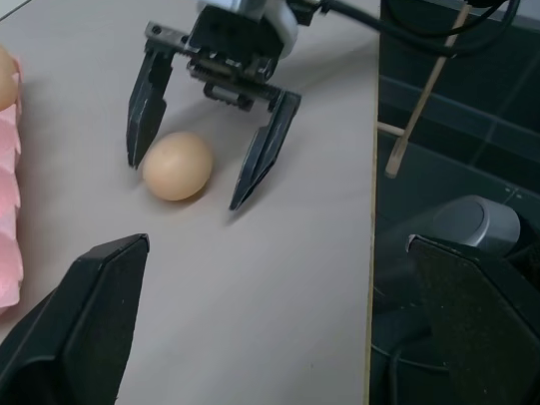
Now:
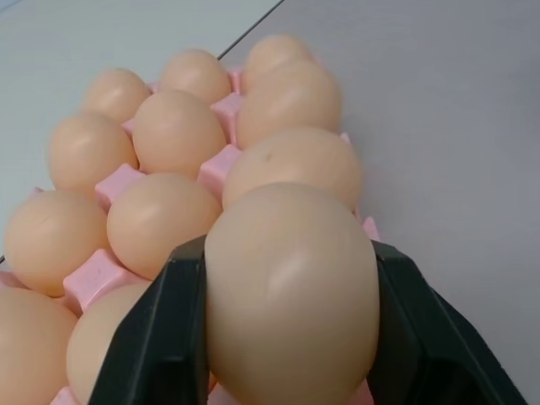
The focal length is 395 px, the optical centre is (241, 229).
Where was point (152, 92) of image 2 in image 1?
out of view
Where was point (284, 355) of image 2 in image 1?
out of view
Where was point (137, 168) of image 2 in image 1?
out of view
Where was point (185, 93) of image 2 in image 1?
out of view
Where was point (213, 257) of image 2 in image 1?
out of view
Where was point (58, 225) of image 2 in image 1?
out of view
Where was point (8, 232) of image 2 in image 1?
out of view
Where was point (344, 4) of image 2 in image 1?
[68, 13]
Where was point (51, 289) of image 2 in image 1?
out of view
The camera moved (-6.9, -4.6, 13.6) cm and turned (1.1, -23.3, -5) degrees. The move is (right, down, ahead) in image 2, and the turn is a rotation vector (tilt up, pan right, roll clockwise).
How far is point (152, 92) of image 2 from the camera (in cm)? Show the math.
Match in image 1: out of view, so can't triangulate
Depth by eye: about 20.8 cm
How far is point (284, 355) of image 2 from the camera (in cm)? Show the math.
Match in image 1: out of view, so can't triangulate
Depth by eye: about 6.8 cm
